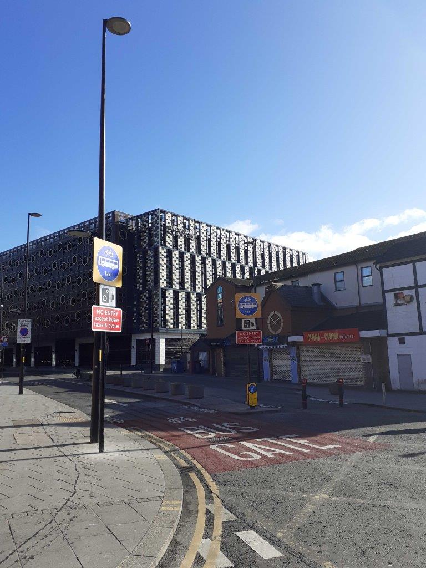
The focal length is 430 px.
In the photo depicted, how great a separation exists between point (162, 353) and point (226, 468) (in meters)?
52.9

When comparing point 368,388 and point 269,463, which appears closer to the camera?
point 269,463

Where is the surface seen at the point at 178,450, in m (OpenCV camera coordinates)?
(-0.82, 4.01, 10.31)

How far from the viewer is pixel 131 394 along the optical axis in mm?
24734

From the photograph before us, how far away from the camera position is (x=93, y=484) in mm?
7164

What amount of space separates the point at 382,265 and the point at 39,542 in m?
26.2

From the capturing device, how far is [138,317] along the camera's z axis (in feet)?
208

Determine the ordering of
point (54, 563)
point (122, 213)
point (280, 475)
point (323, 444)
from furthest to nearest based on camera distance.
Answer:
point (122, 213) → point (323, 444) → point (280, 475) → point (54, 563)

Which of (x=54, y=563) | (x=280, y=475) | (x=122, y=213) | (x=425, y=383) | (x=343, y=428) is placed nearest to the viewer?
(x=54, y=563)

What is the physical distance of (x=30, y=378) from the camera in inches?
1658

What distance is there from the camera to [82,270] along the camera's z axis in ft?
225

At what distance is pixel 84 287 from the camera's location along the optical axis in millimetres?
67562

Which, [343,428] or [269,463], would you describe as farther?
[343,428]

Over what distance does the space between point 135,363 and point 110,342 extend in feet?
18.9

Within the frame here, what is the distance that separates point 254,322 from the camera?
1905 cm

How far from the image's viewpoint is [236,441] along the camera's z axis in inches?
446

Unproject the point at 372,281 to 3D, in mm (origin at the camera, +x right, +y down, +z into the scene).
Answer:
(12376, -194, 33281)

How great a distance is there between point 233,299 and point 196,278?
23251mm

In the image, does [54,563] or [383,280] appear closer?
[54,563]

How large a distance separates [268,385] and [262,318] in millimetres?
8354

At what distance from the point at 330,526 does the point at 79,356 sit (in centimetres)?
6966

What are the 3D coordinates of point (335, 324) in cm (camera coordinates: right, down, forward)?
(919, 306, 3222)

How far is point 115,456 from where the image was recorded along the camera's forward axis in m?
9.34
